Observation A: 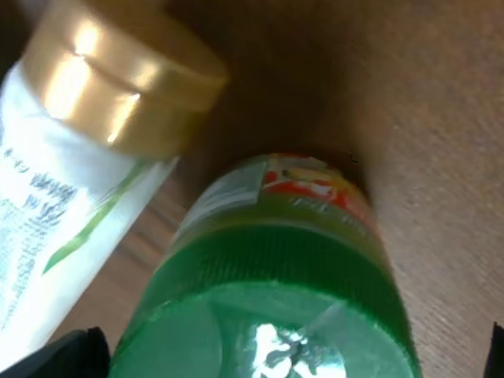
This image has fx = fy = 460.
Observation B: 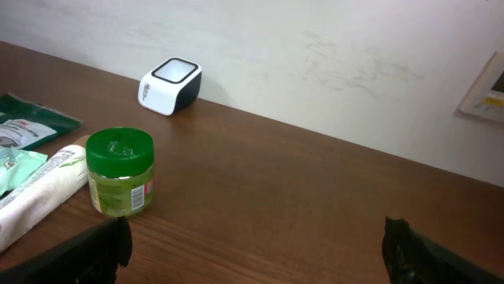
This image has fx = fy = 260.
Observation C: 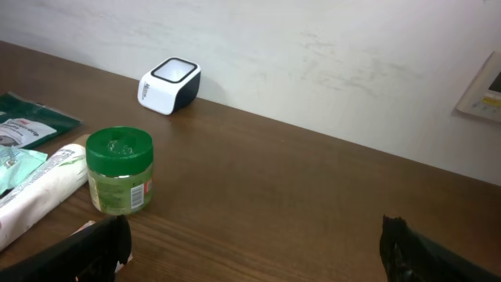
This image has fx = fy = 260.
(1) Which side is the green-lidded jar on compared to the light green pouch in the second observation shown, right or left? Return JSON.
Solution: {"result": "right"}
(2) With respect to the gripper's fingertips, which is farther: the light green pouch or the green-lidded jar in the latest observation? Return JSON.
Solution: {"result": "light green pouch"}
